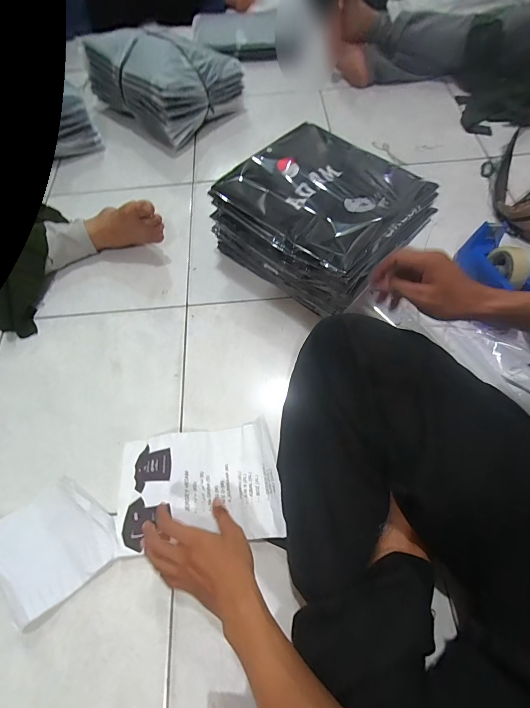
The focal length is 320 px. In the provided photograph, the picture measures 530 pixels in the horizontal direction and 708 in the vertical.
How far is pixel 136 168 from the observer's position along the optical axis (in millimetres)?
920

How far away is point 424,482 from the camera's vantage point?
1.202 feet

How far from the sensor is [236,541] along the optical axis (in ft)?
1.323

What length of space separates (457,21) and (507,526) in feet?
4.106

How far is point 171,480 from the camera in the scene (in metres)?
0.514

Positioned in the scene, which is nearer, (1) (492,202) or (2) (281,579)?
(2) (281,579)

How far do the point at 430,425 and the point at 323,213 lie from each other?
1.233 feet

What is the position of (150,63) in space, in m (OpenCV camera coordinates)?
(-0.289, -0.735, 0.807)

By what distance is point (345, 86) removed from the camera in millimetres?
1028

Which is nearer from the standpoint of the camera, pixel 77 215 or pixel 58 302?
pixel 58 302

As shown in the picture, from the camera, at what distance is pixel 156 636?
1.481 ft

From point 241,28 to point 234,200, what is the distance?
1.086 meters

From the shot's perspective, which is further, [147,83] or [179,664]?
[147,83]

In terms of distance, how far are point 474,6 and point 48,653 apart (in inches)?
86.00

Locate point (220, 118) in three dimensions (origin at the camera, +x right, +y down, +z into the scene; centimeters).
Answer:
(-13.4, -70.1, 94.8)

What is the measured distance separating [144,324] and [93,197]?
475 mm

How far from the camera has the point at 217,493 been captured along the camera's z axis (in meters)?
0.525

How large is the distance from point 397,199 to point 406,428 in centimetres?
40.7

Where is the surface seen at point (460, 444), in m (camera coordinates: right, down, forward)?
(0.224, 0.104, 0.365)

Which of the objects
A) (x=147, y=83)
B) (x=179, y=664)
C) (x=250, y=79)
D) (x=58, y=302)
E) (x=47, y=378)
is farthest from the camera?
(x=250, y=79)

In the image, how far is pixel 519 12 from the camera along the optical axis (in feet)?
2.815

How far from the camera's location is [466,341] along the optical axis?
0.573 metres

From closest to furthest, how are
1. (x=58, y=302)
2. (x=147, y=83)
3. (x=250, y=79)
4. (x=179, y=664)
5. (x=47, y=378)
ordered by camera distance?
(x=179, y=664) → (x=47, y=378) → (x=58, y=302) → (x=147, y=83) → (x=250, y=79)
